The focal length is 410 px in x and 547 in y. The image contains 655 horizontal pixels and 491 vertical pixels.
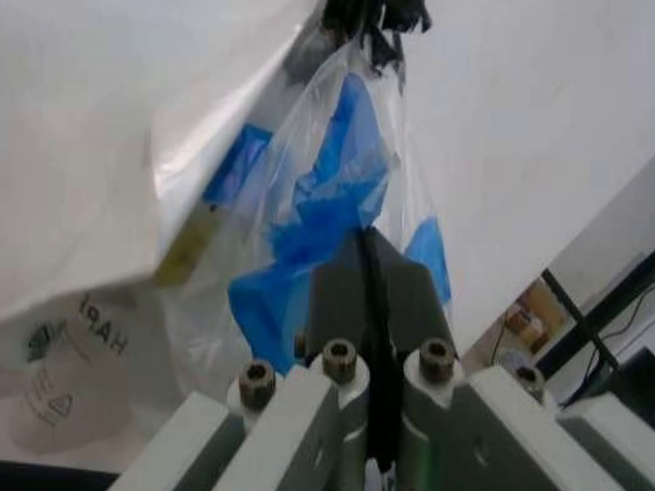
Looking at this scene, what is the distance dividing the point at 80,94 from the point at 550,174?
53.3 cm

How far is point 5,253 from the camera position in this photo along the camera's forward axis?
331 mm

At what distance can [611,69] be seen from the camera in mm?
473

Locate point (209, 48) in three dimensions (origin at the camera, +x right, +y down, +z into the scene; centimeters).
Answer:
(-9.0, -11.3, 31.0)

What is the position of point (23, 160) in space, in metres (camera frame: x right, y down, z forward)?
(-0.228, -0.048, 0.301)

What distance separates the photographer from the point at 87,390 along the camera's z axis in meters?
0.374

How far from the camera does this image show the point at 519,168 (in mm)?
507

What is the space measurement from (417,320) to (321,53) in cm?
25.1

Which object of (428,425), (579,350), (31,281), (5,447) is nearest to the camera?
(428,425)

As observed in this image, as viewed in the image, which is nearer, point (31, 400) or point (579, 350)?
point (31, 400)

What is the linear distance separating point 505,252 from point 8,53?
580mm

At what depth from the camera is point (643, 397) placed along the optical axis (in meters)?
0.615

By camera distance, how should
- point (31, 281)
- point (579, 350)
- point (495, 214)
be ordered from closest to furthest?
1. point (31, 281)
2. point (495, 214)
3. point (579, 350)

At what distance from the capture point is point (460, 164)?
468mm

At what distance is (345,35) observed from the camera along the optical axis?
30.9 centimetres

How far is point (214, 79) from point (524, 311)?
2.956 m

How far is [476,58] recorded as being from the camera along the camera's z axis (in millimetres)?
401

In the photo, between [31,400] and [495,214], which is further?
[495,214]

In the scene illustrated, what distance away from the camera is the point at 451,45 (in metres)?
0.385

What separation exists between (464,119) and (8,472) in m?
0.590

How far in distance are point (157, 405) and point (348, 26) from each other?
1.130 feet

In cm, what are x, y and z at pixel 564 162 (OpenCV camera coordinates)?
(31.1, -8.2, 53.0)

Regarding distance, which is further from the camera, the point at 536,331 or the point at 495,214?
the point at 536,331
